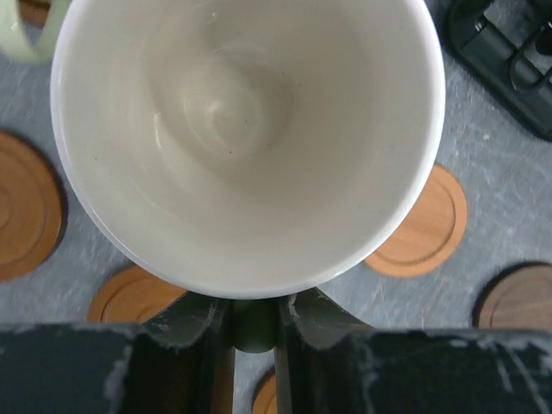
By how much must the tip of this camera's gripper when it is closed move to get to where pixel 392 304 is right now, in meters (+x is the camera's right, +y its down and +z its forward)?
(0.101, 0.059, 0.152)

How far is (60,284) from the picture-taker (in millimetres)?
273

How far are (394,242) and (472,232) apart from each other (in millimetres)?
64

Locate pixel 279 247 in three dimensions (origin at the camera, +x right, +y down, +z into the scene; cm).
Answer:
(0.1, 1.0, 9.3)

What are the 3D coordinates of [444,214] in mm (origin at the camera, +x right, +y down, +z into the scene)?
(125, 5, 282)

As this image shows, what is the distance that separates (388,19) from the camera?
8.1cm

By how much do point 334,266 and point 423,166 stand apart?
0.097 ft

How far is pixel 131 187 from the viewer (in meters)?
0.087

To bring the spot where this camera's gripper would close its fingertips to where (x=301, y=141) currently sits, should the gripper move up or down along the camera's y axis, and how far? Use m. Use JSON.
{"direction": "up", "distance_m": 0.041}

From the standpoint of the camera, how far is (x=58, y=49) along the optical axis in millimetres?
69

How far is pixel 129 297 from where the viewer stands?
10.62 inches

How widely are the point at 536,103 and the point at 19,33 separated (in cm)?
30.7

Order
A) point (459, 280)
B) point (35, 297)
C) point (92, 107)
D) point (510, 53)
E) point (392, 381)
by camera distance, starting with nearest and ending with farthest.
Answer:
point (392, 381), point (92, 107), point (510, 53), point (35, 297), point (459, 280)

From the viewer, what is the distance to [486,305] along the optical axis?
30.2 cm

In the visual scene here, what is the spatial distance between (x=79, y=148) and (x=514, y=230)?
0.318 meters

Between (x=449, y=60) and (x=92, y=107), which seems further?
(x=449, y=60)

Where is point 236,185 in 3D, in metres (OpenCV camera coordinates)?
(-0.013, -0.007, 0.123)

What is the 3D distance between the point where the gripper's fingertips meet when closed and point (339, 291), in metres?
0.163

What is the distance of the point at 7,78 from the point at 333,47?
0.244 meters

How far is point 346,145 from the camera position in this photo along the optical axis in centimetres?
10.4

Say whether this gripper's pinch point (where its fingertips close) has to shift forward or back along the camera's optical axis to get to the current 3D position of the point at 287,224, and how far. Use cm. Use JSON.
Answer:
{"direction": "back", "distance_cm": 4.9}

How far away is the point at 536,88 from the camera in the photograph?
0.249 metres

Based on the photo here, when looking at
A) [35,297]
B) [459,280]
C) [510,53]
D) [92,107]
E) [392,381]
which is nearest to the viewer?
[392,381]

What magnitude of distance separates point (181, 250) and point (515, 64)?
25.6cm

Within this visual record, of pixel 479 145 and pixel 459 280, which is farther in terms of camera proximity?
pixel 459 280

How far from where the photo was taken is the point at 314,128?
12.1cm

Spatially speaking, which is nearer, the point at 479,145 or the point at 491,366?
the point at 491,366
